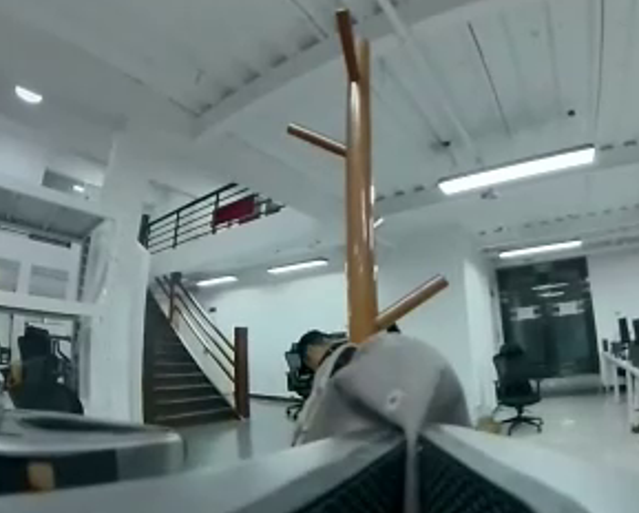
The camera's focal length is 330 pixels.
For this image, determine the depth of the point at (297, 233).
Maybe 4.27 m.
Straight-line distance, the point at (562, 151) to the point at (538, 350)?
Looks like 3.63 m.
Okay, the point at (538, 350) versus the point at (487, 162): which one's closer to the camera?
The closer one is the point at (487, 162).
What's the camera's distance to the point at (531, 284)?
It's roughly 4.36 m from the lens.
Say which is more distant from the camera: the point at (505, 292) or the point at (562, 151).
The point at (505, 292) is farther.
How far from the camera would you say the point at (266, 151) is?
It's roughly 2.84 m from the lens.
